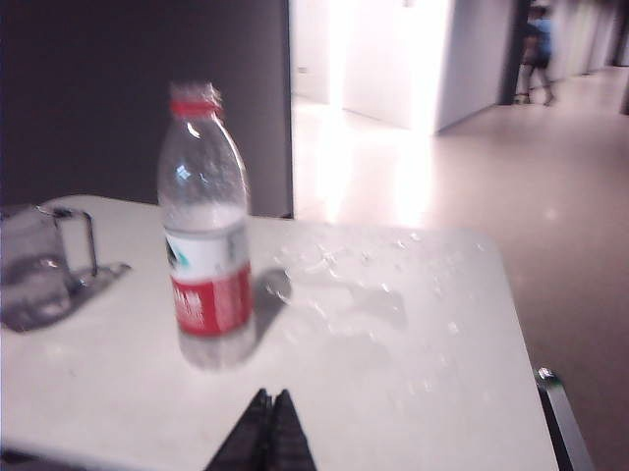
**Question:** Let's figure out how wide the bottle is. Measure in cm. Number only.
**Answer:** 6.3

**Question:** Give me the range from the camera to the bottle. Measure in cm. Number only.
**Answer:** 31.5

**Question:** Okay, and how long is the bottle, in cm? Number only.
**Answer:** 19.0

